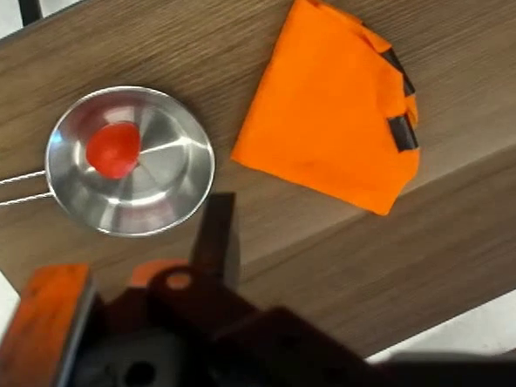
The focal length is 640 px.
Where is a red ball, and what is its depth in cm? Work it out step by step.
Position in the image: (115, 150)
Edges: (113, 123), (113, 179)
Size in the image = 179 - 123 = 56 px
Real size ≈ 4.7 cm
Distance from the camera = focal length · real size / size in the image = 640 · 4.7 / 56 = 53.7 cm
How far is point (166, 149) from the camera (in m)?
0.56
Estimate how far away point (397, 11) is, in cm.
54.8
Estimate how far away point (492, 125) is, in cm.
60.4
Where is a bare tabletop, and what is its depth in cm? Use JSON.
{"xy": [508, 5], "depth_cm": 56.0}
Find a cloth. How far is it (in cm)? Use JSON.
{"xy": [327, 111], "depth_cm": 56.4}
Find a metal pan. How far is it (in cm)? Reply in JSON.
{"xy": [179, 179], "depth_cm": 57.1}
